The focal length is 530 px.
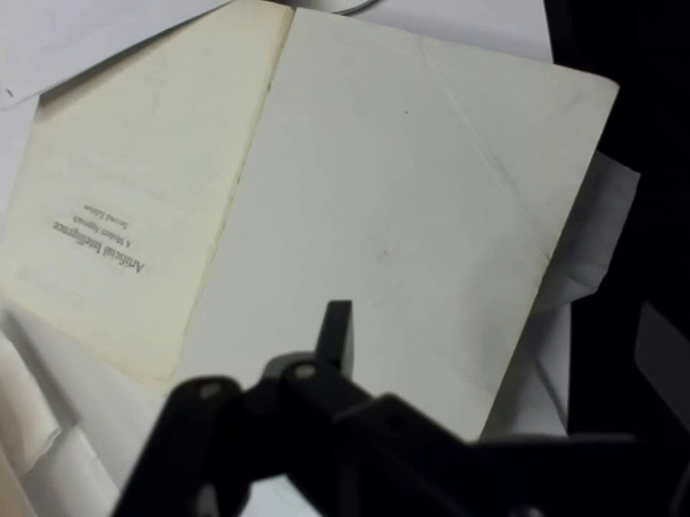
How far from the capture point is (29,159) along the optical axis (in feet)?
1.29

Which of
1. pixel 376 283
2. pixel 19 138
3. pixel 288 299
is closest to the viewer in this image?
pixel 376 283

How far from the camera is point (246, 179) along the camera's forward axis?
0.30 m

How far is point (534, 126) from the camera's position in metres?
0.23

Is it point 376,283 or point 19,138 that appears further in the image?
point 19,138

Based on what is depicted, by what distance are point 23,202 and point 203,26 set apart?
0.18 metres

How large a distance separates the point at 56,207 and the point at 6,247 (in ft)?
0.18

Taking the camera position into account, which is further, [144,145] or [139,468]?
[144,145]

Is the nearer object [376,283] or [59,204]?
[376,283]

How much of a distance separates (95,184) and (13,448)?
0.740 feet

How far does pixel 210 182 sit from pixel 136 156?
2.43 inches

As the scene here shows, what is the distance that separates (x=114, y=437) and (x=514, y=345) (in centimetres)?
31.1

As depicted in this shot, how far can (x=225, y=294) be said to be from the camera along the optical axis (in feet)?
1.00

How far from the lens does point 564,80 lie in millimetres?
230

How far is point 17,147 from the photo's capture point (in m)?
0.46

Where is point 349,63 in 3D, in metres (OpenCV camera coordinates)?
(0.003, -0.103, 0.279)

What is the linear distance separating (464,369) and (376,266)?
65 millimetres

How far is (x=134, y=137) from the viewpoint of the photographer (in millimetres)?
349

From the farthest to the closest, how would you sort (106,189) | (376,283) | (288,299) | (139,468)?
(106,189) → (288,299) → (376,283) → (139,468)

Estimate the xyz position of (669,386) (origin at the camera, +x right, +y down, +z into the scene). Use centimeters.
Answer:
(8.6, 3.4, 13.3)

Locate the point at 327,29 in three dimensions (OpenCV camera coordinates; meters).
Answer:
(-0.009, -0.124, 0.286)

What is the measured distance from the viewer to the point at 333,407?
0.10m

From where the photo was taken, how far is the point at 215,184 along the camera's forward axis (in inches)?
12.48
